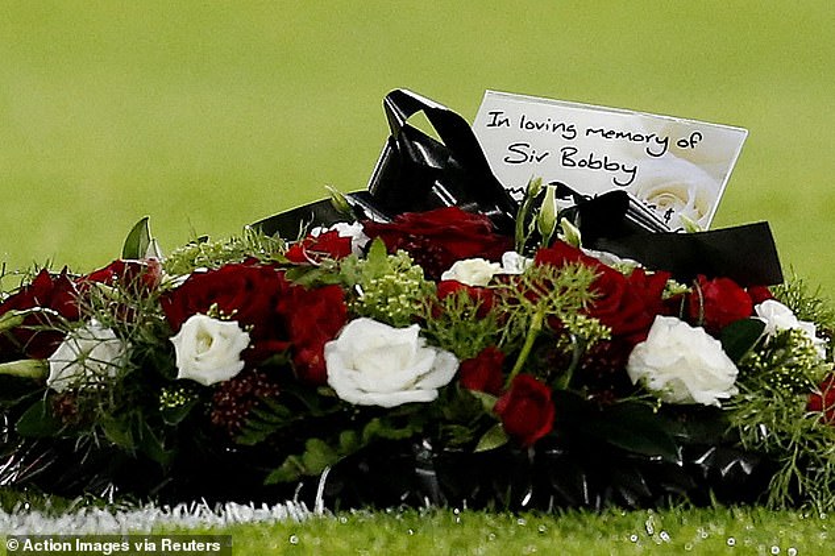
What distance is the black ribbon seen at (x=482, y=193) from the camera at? 114.5 cm
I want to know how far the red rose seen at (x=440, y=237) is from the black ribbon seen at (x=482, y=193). 8.6 cm
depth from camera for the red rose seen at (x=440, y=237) 106.6 cm
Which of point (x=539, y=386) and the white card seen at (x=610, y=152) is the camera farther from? The white card seen at (x=610, y=152)
